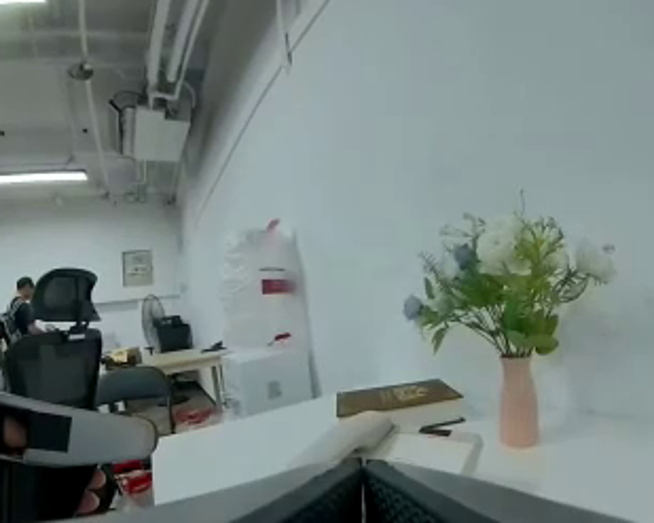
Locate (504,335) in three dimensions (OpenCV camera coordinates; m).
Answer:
(0.238, 0.095, 0.380)

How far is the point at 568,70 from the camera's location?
410 mm

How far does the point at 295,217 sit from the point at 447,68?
2.711 feet

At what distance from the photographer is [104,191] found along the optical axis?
470.0cm

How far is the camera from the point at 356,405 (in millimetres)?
524

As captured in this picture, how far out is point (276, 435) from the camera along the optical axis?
0.548m

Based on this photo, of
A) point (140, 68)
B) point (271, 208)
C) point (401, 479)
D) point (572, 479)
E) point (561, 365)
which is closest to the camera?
point (401, 479)

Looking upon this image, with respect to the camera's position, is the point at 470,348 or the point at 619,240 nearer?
the point at 619,240

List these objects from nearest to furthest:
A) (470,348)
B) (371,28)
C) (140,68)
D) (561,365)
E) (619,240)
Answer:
(619,240)
(561,365)
(470,348)
(371,28)
(140,68)

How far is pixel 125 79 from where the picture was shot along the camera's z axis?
2.722 m

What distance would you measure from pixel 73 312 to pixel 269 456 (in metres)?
0.944

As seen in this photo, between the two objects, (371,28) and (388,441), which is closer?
(388,441)

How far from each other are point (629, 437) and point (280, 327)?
111.8cm

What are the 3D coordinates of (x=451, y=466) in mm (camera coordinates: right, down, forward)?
(119, 196, 253)

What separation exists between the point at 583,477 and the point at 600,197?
1.287ft

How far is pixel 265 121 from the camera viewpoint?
1.637 meters

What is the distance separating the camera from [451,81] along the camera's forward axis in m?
0.627

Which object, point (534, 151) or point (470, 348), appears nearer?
point (534, 151)

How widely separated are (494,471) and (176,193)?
18.921 ft

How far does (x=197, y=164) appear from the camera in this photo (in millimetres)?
3430

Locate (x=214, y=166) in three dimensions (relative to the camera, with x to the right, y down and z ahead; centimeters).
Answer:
(-97.5, -83.8, 273.2)

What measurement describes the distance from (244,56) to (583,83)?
2.233 meters

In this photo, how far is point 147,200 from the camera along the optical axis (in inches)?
200.12
